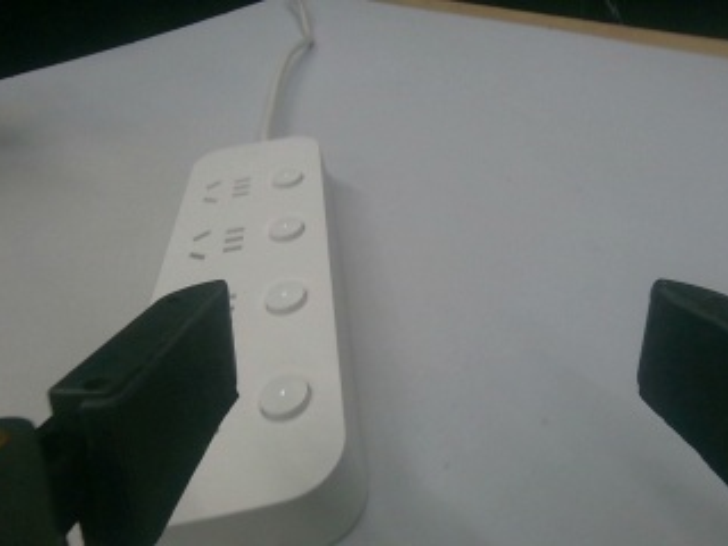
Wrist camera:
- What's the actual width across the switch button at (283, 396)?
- 14 mm
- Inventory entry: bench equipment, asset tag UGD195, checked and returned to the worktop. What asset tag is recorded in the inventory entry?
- UGD195
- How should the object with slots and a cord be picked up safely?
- Grip it by the sides of its body with dry hands, rather than pulling on its cord.
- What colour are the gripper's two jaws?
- The gripper's jaws are black.
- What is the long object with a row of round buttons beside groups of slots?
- It is a power strip with a switch for each outlet.
